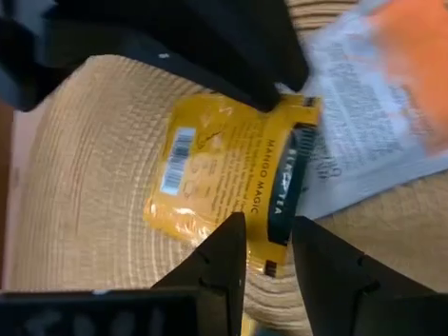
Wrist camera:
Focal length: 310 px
If the image is covered over from the top downward, is the yellow tea sachet at (214, 171) hidden before the white-and-orange sachet at (413, 106)?

No

If a text caption were centered exactly between the yellow tea sachet at (214, 171) and the white-and-orange sachet at (413, 106), on which side of the caption would the yellow tea sachet at (214, 171) be: right or left?

Left

If a sheet were pulled sideways across the picture so it covered the white-and-orange sachet at (413, 106) before the yellow tea sachet at (214, 171), which side would it come from, right or left?

Right

